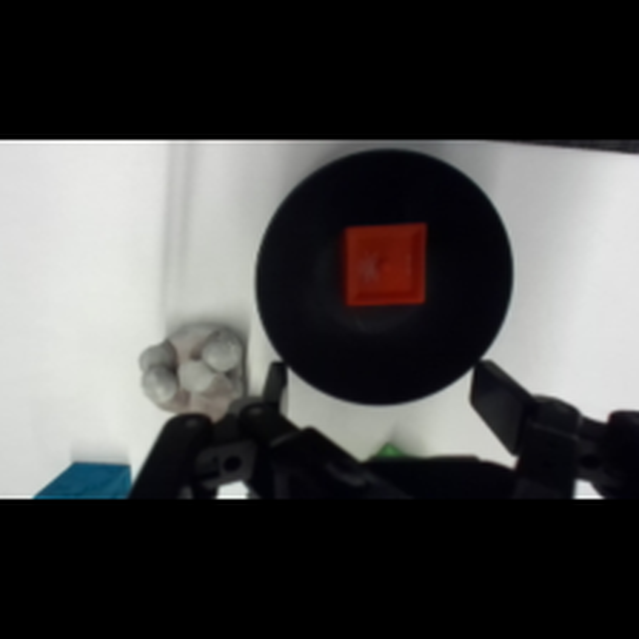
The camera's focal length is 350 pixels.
(1) If the photo were read like a map with north at the top, which of the red cube at [386, 266] or the blue cube at [87, 483] would be further north?
Solution: the red cube
(2) If the blue cube at [87, 483] got shoved away from the red cube at [386, 266], would it move to the right from the camera's view?
Solution: no
(3) To slide the blue cube at [87, 483] toward the centre of the photo, which side of it should you push on, left or right?
Solution: left
